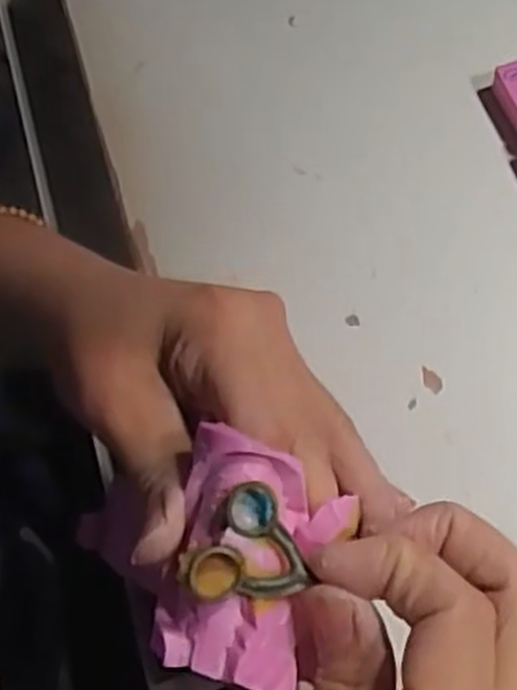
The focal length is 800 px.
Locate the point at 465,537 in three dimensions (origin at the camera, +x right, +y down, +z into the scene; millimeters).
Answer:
(55, 50, 210)

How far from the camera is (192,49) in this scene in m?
0.425

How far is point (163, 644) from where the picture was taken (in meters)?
0.214

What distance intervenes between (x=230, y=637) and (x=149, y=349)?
8.9cm

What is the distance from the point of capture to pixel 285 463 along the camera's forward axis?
22.4cm

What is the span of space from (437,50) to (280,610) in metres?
0.303

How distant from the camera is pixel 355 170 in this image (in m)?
0.387

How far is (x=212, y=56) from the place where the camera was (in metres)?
0.419

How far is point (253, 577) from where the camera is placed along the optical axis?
212 millimetres

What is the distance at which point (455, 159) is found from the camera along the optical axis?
14.94 inches

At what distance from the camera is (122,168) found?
406 millimetres

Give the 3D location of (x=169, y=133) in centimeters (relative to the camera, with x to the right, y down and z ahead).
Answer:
(-4.4, -11.0, 41.1)

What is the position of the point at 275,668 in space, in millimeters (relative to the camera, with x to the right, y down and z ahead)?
(6, 80, 215)

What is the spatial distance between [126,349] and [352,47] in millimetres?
238

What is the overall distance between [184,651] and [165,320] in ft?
0.308

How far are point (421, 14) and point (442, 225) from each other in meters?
0.132

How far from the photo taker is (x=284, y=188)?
15.27 inches

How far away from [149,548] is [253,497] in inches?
1.14
